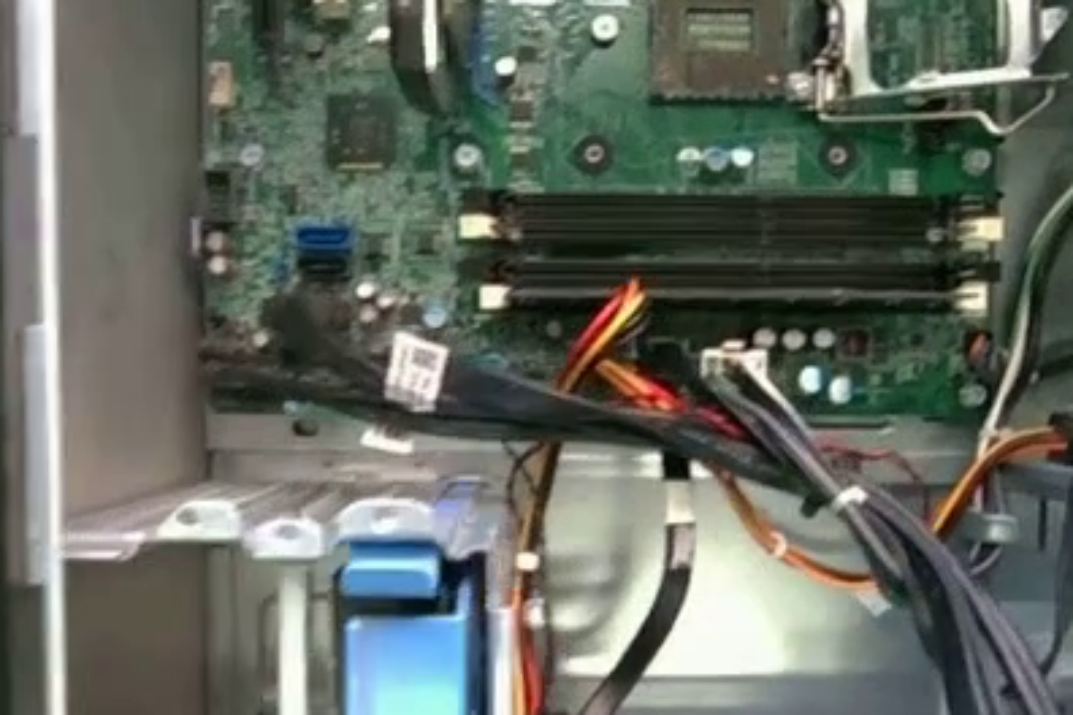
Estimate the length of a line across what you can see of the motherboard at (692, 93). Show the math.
Physical size ~ 24.1 cm
Opposite edges: (207, 93), (1017, 93)
Size in pixels = 1017 - 207 = 810 px
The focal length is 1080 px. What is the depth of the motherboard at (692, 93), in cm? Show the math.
Depth = focal length * physical size / size in pixels = 1080 * 24.1 / 810 = 32.1 cm
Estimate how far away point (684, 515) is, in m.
0.290
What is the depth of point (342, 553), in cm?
21.1
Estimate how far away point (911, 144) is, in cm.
33.0
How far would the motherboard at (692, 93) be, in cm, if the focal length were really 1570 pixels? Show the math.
Depth = focal length * physical size / size in pixels = 1570 * 24.1 / 810 = 46.7 cm
